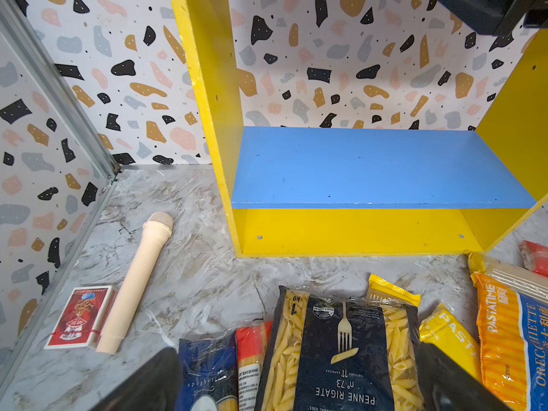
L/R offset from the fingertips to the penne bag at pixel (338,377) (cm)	right: 5
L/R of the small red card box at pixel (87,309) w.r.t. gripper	left
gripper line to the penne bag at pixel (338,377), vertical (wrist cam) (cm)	down: 19
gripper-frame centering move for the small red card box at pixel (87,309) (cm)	left: 33; down: 19
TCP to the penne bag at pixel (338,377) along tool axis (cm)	12
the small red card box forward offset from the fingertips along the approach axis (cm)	22
